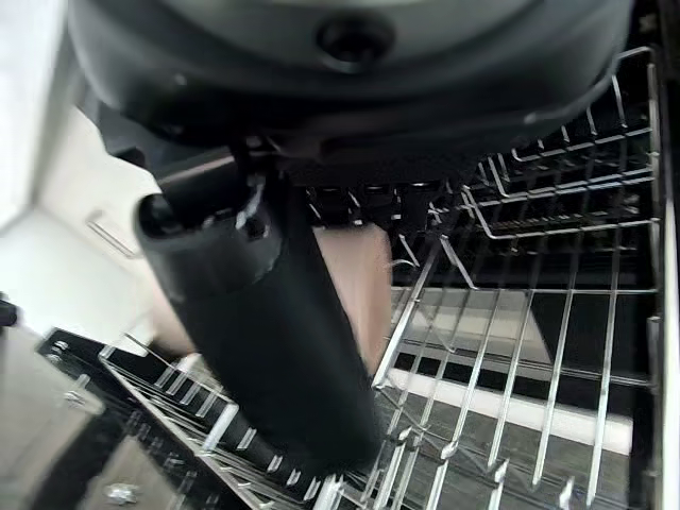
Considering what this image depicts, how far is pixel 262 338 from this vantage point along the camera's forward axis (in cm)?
6.3

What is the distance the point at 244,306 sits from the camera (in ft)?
0.193

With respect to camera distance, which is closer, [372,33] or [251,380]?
[372,33]

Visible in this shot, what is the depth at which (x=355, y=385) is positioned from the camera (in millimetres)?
82

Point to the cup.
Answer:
(357, 278)

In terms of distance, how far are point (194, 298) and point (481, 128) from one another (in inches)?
2.15

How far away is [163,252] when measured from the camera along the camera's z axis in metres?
0.052

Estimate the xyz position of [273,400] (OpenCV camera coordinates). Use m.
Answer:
(-0.015, 0.031, 0.072)

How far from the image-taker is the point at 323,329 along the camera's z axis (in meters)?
0.070

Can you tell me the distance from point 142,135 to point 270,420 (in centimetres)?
6.4

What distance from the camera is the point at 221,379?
0.226 ft

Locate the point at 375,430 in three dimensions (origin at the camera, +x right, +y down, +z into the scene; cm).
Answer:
(1.1, 5.0, 9.5)

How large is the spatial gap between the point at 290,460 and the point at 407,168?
80 mm

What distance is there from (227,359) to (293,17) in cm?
5.8

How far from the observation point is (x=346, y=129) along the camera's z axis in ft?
0.160

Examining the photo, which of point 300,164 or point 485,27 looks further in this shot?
point 300,164

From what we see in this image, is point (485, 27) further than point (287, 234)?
No

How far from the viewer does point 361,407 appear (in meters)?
0.086
